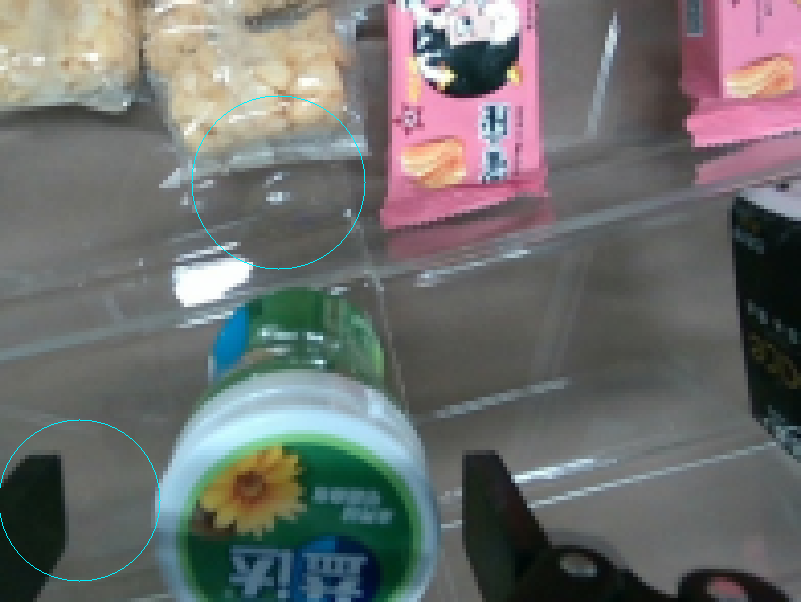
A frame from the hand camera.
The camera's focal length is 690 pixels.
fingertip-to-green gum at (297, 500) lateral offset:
0.7 centimeters to the right.
